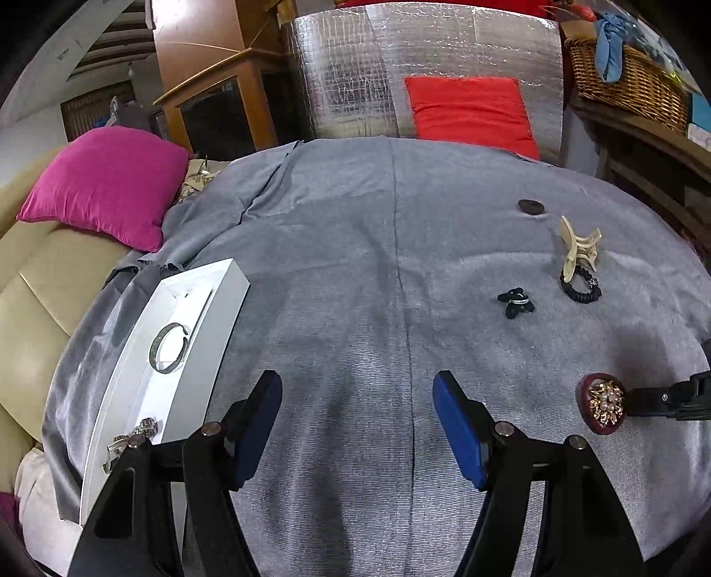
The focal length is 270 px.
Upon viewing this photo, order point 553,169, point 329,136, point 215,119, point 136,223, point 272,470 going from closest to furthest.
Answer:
point 272,470, point 136,223, point 553,169, point 215,119, point 329,136

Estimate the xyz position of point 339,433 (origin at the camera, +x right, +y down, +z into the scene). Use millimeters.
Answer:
(-11, 87, 171)

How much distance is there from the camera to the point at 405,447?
6.25 inches

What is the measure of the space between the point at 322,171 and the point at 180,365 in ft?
1.539

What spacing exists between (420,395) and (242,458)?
0.143 metres

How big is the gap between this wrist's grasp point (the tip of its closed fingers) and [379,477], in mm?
78

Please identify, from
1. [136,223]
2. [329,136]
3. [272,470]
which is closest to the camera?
[272,470]

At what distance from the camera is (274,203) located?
52.7 cm

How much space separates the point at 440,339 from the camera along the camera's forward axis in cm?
22.2

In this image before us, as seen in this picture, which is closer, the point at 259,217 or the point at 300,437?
the point at 300,437

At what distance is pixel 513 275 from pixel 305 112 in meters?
0.957

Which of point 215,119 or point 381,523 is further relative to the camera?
point 215,119

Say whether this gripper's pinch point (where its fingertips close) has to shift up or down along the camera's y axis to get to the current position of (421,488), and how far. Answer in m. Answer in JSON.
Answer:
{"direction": "down", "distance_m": 0.079}

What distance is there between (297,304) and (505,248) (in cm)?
25.2

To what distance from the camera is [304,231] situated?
390 millimetres

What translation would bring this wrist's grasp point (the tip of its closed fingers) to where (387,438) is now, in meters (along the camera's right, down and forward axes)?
(0.021, 0.054, 0.035)

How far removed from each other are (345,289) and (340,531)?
21.8 cm

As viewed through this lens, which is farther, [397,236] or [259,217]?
[259,217]

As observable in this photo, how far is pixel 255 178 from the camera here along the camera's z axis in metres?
0.530

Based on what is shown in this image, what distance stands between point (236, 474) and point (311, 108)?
3.653ft

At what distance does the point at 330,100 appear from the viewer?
80.1cm

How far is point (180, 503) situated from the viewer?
0.134 m

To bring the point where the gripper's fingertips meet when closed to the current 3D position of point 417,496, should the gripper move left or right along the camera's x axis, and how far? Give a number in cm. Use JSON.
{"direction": "right", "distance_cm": 3.9}

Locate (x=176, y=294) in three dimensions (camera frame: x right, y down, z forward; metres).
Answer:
(-0.238, -0.014, 0.309)

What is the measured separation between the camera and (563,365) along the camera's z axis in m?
0.173

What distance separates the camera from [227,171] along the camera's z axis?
52.8 cm

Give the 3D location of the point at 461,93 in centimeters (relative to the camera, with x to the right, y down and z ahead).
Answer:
(34.3, -68.5, 63.7)
